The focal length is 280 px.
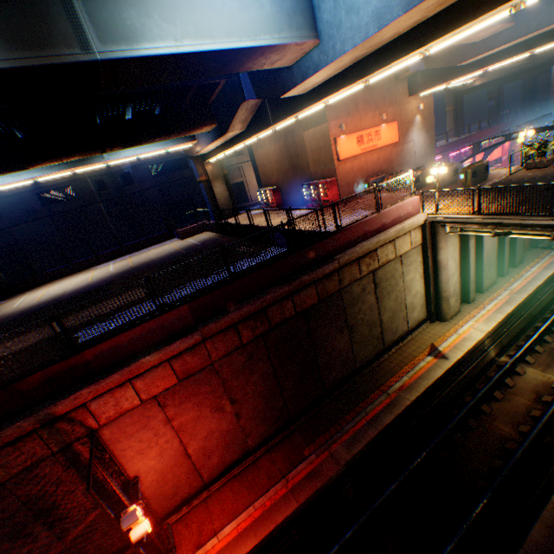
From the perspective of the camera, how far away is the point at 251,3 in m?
8.41

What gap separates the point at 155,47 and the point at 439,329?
1701 cm

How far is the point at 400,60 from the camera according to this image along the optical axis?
9.18 metres

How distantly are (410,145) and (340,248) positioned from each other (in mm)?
18366

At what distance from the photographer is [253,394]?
10805mm

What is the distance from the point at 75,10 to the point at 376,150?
20678 millimetres

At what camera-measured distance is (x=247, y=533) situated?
29.4 feet

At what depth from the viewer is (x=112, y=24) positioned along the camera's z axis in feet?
22.7

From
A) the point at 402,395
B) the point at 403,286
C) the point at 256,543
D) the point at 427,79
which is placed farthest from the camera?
the point at 427,79

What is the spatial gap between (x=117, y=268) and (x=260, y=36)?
63.7ft

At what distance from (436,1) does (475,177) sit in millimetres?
11840

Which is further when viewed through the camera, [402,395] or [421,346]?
[421,346]

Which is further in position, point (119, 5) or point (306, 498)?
point (306, 498)

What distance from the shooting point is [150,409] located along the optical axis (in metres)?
8.88

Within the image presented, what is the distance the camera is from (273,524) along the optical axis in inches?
355

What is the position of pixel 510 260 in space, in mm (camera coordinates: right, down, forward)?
(15633, -1131, 18562)

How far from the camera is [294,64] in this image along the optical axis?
36.4 feet

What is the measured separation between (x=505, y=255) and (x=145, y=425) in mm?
21560

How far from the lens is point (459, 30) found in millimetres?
7758

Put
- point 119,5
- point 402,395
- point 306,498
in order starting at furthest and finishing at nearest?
point 402,395 → point 306,498 → point 119,5

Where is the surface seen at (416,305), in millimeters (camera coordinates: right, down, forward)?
(7669, 1591, 15195)

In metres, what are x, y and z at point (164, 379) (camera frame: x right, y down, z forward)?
(-3.59, 3.29, 8.88)

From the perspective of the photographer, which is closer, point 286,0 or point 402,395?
point 286,0
